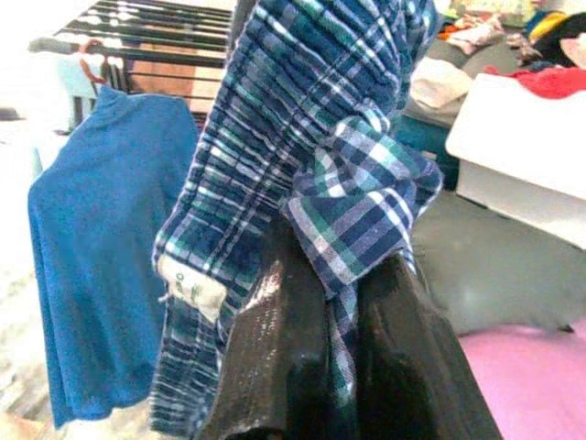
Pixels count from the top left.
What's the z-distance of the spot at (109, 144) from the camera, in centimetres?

53.3 cm.

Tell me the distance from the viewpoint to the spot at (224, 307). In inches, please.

4.1 in.

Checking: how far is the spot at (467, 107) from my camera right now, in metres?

0.843 m.

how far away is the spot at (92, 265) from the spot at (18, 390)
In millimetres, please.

653 mm.

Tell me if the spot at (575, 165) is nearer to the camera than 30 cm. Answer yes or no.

No.

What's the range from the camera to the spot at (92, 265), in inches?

19.5 in.

